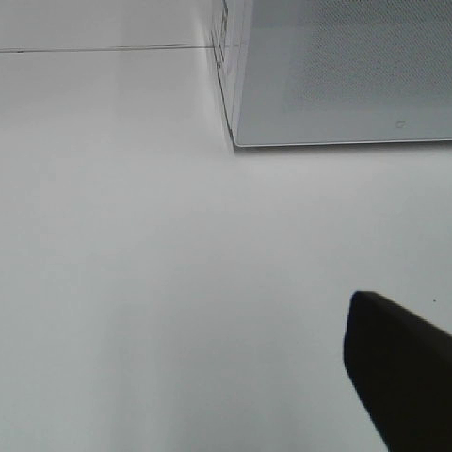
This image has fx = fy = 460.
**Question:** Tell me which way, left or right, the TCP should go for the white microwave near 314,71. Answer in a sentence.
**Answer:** Horizontally, the white microwave near 314,71 is offset from the gripper to the right.

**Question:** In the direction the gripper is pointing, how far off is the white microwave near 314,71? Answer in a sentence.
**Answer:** Along the gripper's pointing direction, the white microwave near 314,71 lies ahead of the fingertips by 34.5 cm.

